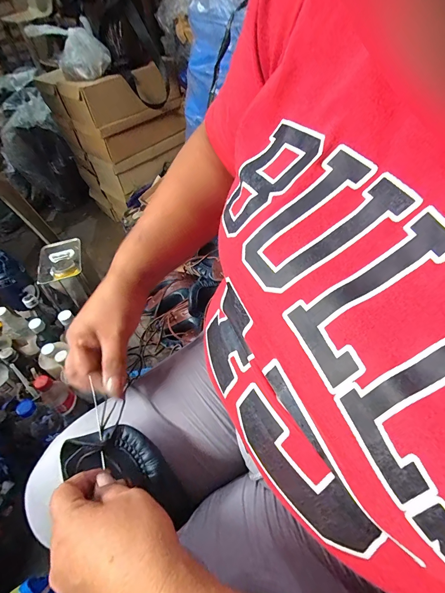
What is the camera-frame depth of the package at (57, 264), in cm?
82.7
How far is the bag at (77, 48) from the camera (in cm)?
89.3
